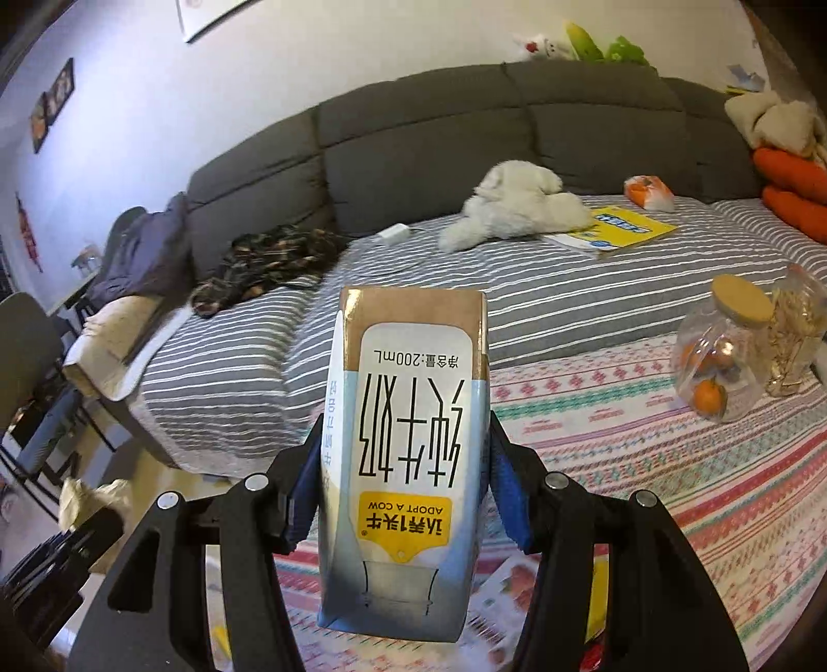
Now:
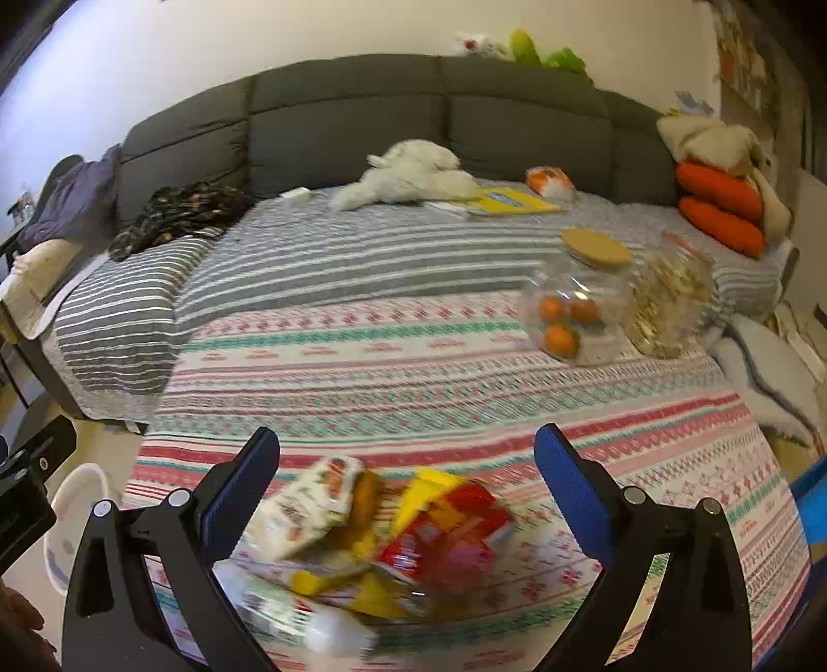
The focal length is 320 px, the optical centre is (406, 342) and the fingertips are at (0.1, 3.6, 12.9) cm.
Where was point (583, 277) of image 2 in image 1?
[735, 336]
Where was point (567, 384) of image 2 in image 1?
[716, 447]
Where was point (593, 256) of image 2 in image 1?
[748, 316]
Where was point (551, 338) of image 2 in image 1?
[702, 397]
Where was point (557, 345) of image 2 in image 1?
[707, 404]
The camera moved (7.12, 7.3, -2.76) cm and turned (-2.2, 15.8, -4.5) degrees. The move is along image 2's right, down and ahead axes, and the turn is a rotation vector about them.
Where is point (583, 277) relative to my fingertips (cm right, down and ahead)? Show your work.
Match in image 1: (735, 336)
Lens distortion: too large to triangulate
Estimated depth ~ 28.0 cm
Right of the camera ~ 17.6 cm
Down from the camera ~ -6.5 cm
Offset = (right, down, depth) - fingertips = (17.6, -6.5, 28.0) - (0.1, 3.6, 12.9) = (17.5, -10.1, 15.1) cm
Between the fingers? no
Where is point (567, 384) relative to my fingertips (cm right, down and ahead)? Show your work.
Match in image 1: (716, 447)
Lens distortion: too large to triangulate
Estimated depth ~ 29.7 cm
Right of the camera ~ 16.5 cm
Down from the camera ~ 4.3 cm
Offset = (right, down, depth) - fingertips = (16.5, 4.3, 29.7) - (0.1, 3.6, 12.9) = (16.4, 0.7, 16.8) cm
Between the fingers? no
